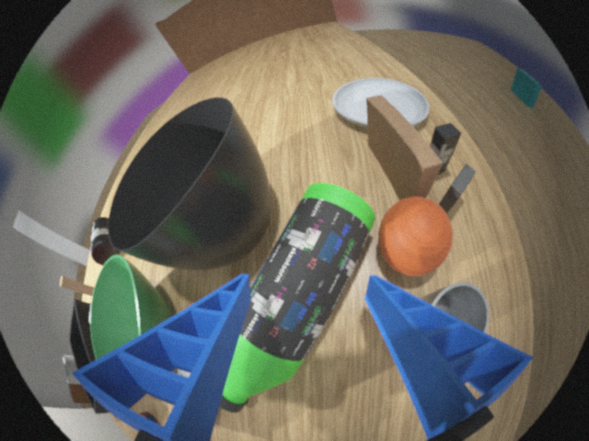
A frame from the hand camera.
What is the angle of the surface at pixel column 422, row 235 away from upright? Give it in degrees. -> roughly 69°
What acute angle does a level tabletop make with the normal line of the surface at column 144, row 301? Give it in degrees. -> roughly 15°
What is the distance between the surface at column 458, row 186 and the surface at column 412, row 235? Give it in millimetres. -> roughly 76 millimetres
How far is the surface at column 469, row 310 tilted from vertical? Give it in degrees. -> roughly 3°
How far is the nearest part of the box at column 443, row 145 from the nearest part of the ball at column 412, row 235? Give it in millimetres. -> roughly 62 millimetres
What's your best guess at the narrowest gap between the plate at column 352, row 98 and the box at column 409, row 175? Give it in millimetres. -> roughly 10 millimetres
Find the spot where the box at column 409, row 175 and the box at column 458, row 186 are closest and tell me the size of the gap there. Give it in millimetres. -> roughly 17 millimetres
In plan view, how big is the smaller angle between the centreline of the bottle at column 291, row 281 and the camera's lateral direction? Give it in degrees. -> roughly 60°
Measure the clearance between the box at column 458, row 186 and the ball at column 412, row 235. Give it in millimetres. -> roughly 23 millimetres
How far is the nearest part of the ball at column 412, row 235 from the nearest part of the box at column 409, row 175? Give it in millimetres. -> roughly 5 millimetres
